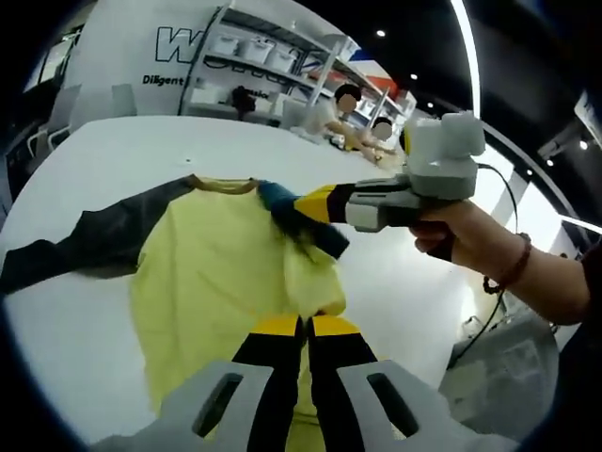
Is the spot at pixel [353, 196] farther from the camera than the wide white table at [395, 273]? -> no
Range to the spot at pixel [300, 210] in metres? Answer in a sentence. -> It's 0.213 m away.
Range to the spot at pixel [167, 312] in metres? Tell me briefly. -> About 0.134 m.
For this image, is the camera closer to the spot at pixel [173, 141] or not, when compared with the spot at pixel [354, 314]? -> no
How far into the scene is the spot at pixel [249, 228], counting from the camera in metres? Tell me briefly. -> Approximately 0.268 m.
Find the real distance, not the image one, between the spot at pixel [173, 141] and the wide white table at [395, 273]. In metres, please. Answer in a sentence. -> I get 0.624 m.
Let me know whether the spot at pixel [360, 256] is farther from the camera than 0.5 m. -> no
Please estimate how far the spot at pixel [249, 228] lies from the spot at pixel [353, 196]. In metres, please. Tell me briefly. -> About 0.154 m, straight-line.
